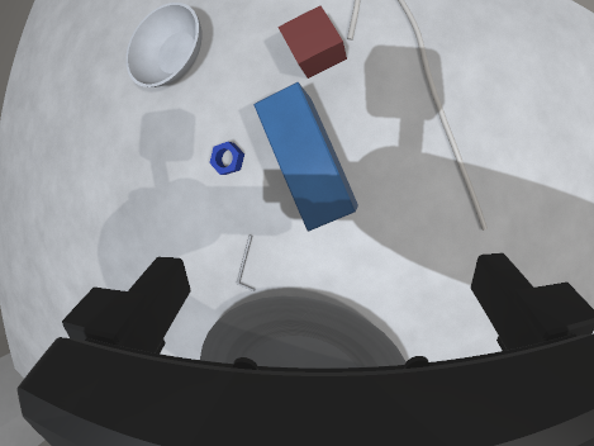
How far in front of the tool tip does the nut @ (219, 159) sit along the approach axis, ignoring sideways offset?
Answer: 171 mm.
How far in front of the tool tip does the cube @ (313, 41) sit along the approach axis, ignoring sideways offset?
Answer: 153 mm.
How far in front of the tool tip does the hex key @ (243, 264) sit along the approach axis, ignoring sideways offset?
Answer: 145 mm.
How far in front of the tool tip does the bowl @ (164, 46) sit along the approach axis, ignoring sideways offset?
Answer: 217 mm.
